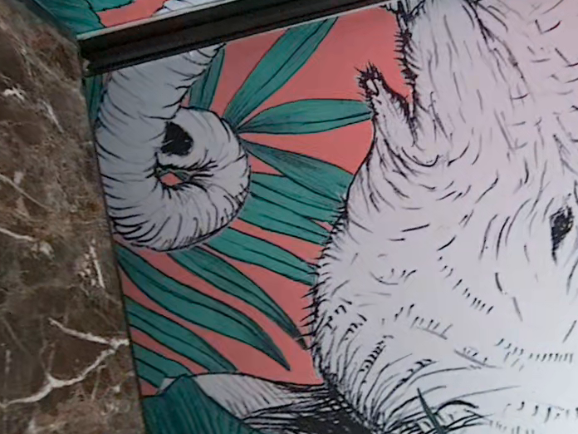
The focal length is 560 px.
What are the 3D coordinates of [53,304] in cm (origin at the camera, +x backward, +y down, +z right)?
(-50.2, 6.8, -18.2)

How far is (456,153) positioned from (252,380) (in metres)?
0.339

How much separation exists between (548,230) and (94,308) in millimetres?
475

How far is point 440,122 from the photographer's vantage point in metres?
0.648

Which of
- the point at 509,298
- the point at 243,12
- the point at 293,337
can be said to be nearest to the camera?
the point at 509,298

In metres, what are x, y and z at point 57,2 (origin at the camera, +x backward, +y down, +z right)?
(-0.660, -0.205, -0.228)

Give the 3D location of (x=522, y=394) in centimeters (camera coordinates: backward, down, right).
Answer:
(-57.7, 18.6, 26.1)

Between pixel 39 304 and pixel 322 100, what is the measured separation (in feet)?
1.189

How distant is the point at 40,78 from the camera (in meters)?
0.579

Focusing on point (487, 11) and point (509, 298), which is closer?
point (509, 298)

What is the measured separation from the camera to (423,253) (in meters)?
0.628

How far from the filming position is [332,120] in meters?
0.677

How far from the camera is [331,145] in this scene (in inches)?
26.49

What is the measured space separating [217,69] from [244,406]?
0.372 meters

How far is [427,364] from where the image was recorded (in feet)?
1.995

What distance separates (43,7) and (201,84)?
16.6 centimetres

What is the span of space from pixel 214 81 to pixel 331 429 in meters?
0.406

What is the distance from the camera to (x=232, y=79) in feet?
2.336

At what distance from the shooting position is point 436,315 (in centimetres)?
61.4

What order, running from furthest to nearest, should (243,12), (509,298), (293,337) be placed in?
(243,12) → (293,337) → (509,298)

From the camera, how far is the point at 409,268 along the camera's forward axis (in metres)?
0.629

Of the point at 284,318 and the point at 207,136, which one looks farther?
the point at 207,136
